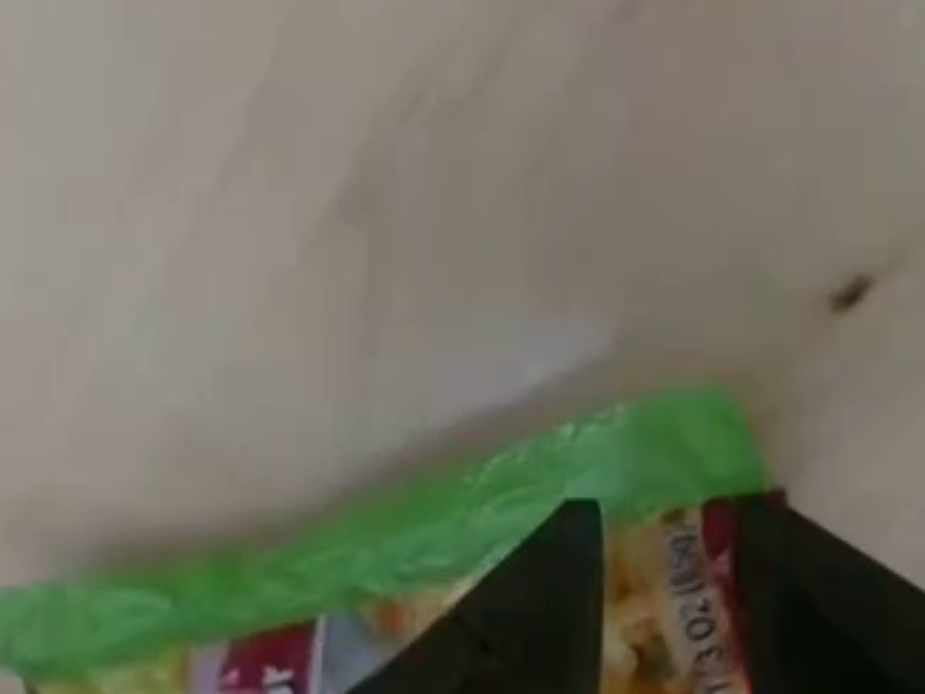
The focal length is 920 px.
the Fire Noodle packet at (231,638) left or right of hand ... Left.
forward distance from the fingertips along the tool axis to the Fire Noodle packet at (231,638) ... 0.019m.
